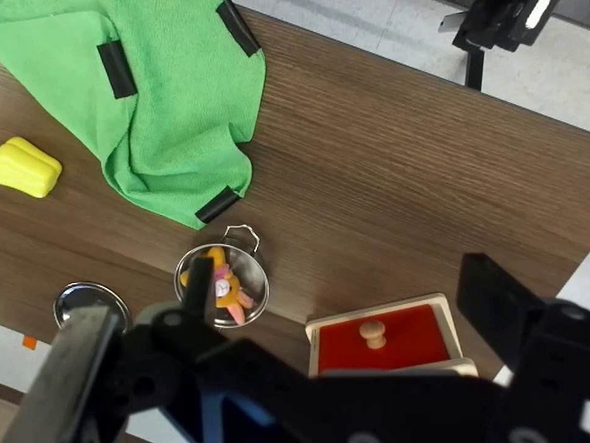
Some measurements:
[request] Judging from the image, how far is the spot at pixel (444, 325) from the spot at pixel (190, 186) (cm)? A rough figure will do. Digits only.
[reply] 28
[request] Estimate depth: the pot. Report lengths in cm. A rough figure will do. Digits only. It may not be in the frame, in which case answer "can't see it".
[reply] 49
[request] What's the range from the camera to the cloth at (177, 111) (cm)? A rough figure will do. Digits only. It may not be in the frame, in which case answer "can't see it".
[reply] 43
[request] Does the knob at (372, 332) lie farther from the camera than the spot at pixel (215, 353)? Reply YES or NO. It may not be in the frame, in which case answer "can't see it".
[reply] YES
